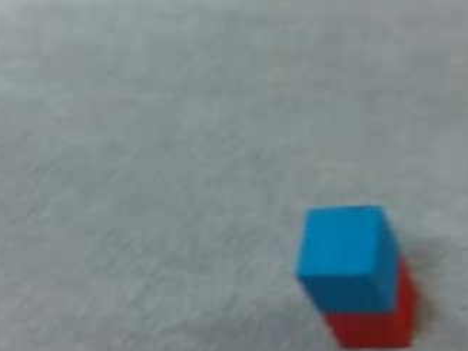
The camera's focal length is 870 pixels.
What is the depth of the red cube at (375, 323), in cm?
47.9
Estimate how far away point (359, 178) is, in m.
0.55
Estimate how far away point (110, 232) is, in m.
0.57
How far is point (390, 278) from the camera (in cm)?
44.0
